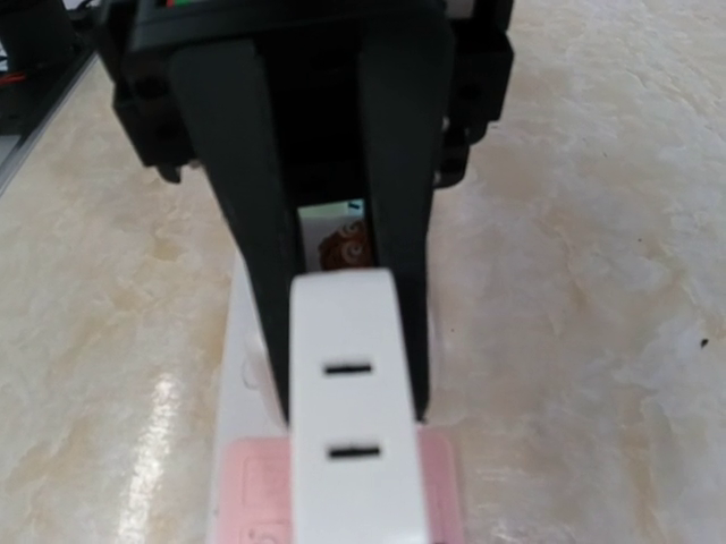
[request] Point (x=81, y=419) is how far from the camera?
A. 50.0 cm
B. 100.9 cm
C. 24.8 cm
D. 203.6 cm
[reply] C.
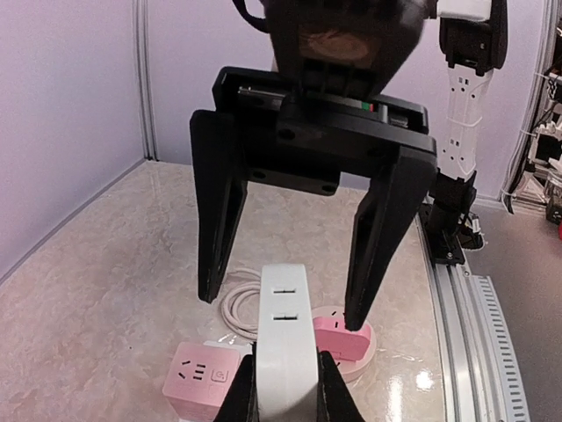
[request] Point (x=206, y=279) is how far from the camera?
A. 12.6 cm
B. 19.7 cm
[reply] A.
